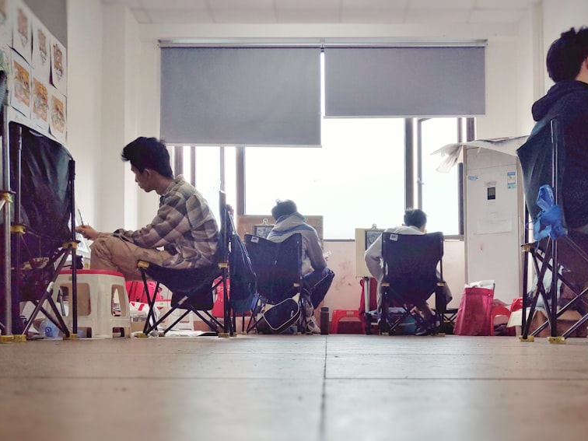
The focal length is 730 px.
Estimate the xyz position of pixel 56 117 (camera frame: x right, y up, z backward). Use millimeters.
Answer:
(-1861, 811, -5801)

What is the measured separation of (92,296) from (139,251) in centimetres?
30

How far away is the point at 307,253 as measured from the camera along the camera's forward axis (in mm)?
5200

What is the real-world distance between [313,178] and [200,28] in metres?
1.91

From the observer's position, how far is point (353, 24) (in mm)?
7419

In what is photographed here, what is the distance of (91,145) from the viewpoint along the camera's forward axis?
266 inches

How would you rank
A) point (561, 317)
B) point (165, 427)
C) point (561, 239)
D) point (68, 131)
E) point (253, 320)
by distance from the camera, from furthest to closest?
point (68, 131), point (253, 320), point (561, 317), point (561, 239), point (165, 427)

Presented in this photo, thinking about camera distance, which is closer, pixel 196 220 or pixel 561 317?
pixel 196 220

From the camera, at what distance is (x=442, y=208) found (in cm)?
755

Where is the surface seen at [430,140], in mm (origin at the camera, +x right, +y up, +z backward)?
(1432, 841, -7599)

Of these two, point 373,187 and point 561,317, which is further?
point 373,187

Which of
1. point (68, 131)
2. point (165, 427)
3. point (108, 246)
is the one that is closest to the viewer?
point (165, 427)

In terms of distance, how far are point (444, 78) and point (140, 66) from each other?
3.12m

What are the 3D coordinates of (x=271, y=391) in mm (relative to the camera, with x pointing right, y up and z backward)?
(-25, -196, -838)

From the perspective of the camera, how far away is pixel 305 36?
293 inches

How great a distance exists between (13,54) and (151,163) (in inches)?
74.4

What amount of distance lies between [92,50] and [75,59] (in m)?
0.49

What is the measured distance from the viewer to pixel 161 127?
754 centimetres

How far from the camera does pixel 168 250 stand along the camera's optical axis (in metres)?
3.56

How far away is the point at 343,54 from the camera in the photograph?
295 inches

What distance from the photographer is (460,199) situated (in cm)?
754

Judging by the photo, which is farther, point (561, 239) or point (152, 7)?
point (152, 7)

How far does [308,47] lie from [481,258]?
280 cm
